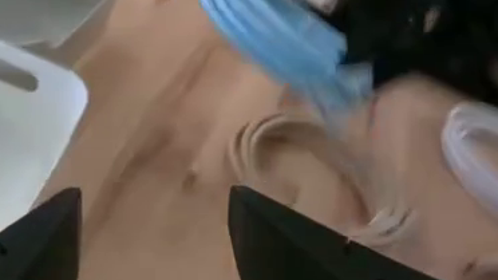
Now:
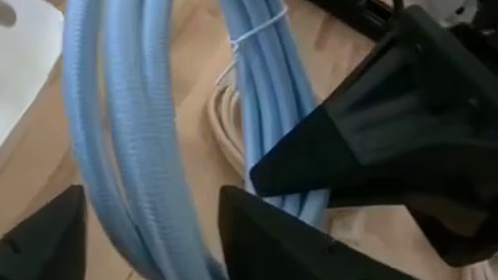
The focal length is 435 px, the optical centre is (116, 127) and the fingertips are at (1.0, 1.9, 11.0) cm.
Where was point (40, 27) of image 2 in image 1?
[61, 88]
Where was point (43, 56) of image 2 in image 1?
[64, 116]
